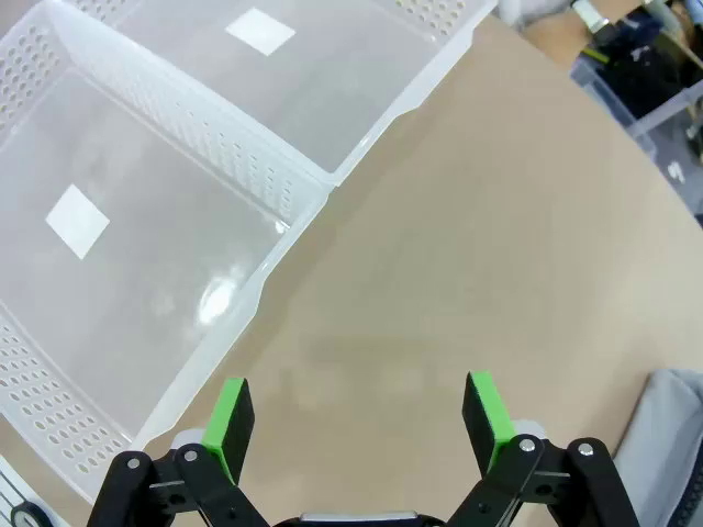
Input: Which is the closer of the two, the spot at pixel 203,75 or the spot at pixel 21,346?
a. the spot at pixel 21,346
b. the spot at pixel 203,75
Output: a
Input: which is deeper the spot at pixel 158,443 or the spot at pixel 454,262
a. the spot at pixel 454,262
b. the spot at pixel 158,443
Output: a
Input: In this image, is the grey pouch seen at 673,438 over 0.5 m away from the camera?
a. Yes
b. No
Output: b
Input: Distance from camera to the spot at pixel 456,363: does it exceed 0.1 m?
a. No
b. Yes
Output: b
